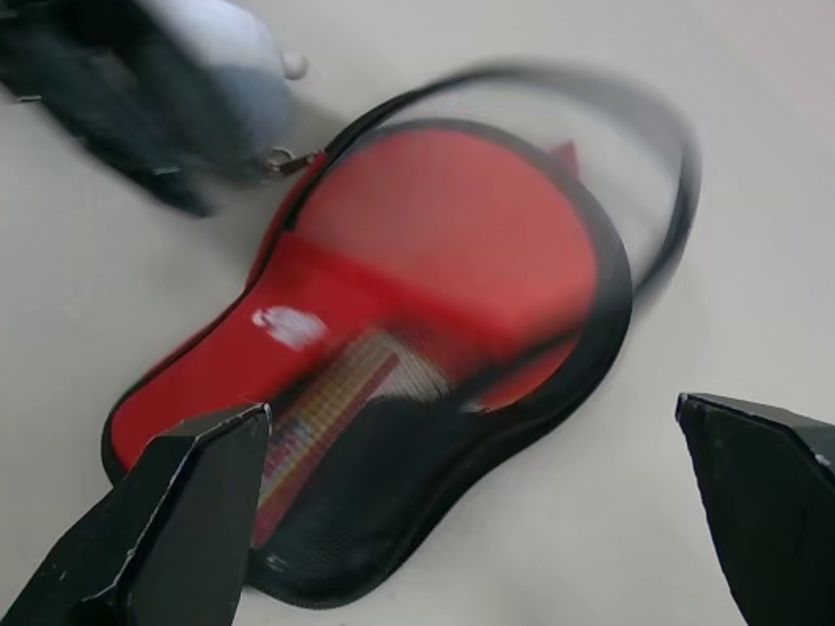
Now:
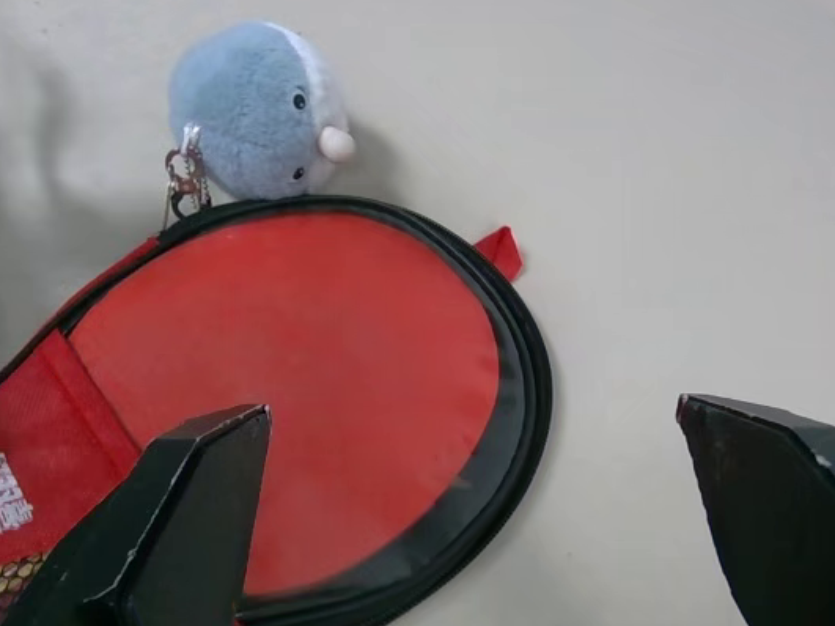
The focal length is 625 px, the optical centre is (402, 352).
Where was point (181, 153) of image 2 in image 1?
moved
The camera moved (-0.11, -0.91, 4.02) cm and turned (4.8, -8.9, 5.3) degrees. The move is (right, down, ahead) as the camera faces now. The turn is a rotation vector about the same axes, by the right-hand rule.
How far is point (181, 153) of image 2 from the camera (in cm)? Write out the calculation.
In image 1: it moved, so can't triangulate
Estimated depth ≈ 25.0 cm
